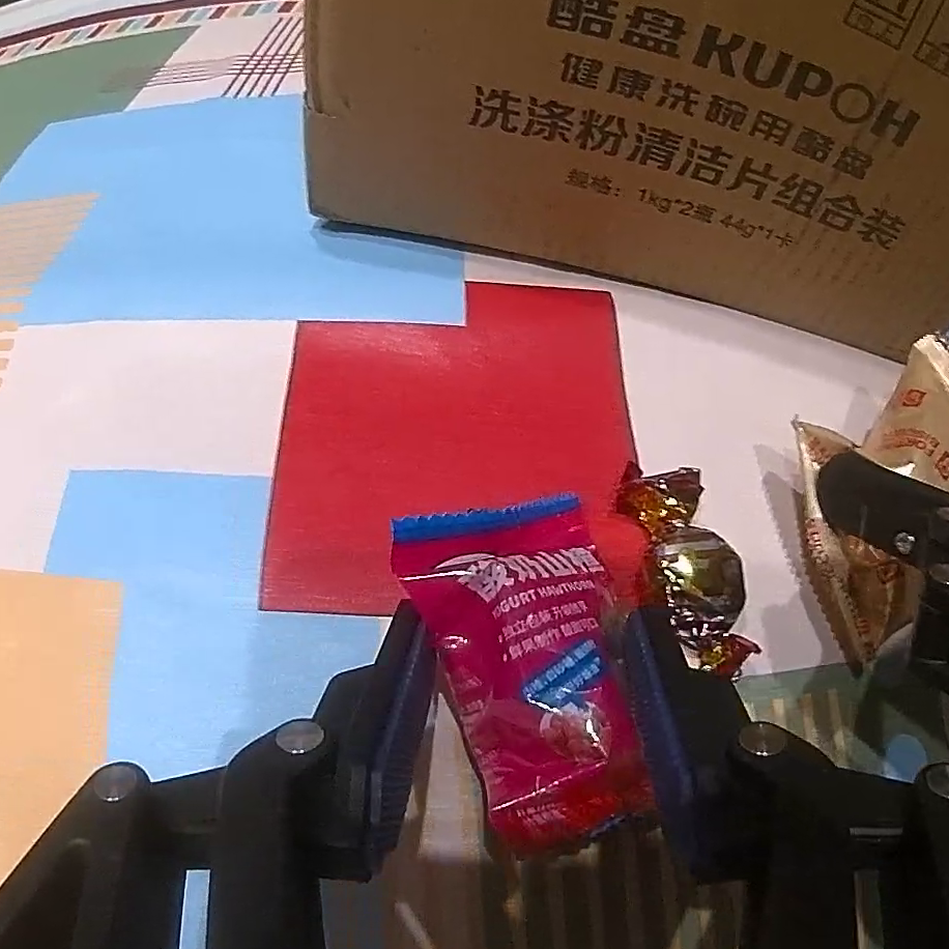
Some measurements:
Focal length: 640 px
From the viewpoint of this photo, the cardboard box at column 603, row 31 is 133 millimetres away.
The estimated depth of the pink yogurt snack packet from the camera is 117 millimetres.
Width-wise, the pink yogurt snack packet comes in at 32 millimetres.
